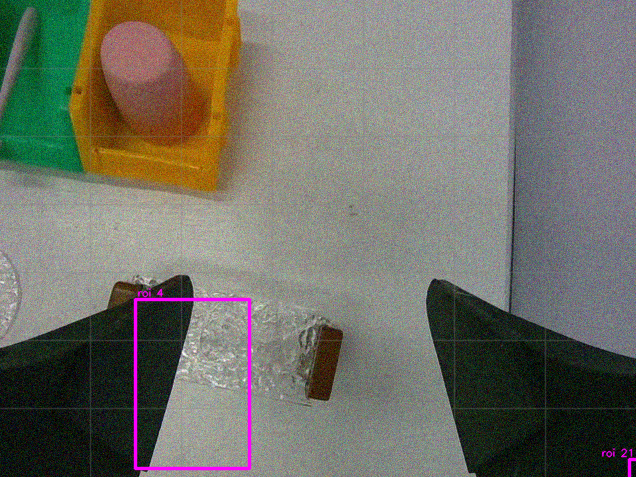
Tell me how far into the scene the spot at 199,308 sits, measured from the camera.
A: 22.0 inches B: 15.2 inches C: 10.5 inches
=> B
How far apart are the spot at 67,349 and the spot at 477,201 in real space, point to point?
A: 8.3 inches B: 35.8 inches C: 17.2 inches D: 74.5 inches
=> C
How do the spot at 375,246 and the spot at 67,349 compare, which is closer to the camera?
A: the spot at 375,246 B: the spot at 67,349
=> B
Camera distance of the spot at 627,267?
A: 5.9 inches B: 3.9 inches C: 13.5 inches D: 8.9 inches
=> C
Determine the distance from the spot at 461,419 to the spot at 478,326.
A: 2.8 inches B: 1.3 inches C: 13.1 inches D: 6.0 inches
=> B
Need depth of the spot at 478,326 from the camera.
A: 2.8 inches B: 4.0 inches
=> B
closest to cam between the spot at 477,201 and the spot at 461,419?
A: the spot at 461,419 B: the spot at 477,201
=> A
